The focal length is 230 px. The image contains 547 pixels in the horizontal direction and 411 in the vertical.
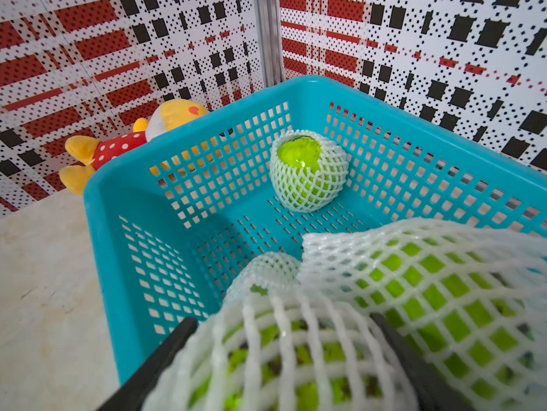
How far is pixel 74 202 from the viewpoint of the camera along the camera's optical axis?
1.096 ft

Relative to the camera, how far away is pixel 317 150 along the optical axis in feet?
0.739

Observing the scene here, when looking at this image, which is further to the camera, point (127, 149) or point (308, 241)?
point (127, 149)

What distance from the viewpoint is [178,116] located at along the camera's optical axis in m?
0.293

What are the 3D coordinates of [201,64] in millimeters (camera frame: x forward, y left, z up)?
(437, 136, 250)

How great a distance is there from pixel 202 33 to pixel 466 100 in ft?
1.395

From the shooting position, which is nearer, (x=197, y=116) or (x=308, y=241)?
(x=308, y=241)

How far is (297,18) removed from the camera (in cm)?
41.7

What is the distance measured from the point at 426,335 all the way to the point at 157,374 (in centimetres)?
9.3

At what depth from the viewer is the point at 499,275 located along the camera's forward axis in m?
0.090

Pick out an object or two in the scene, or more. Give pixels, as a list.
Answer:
- foam net (302, 341)

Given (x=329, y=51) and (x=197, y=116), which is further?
(x=329, y=51)

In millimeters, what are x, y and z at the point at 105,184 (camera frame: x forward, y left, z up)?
(191, 137, 16)

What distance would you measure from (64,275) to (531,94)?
0.544 meters

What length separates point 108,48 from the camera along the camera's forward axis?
13.60 inches

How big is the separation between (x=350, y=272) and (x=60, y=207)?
15.95 inches

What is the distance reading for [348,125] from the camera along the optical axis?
0.825 feet

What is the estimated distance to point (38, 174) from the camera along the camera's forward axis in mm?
379
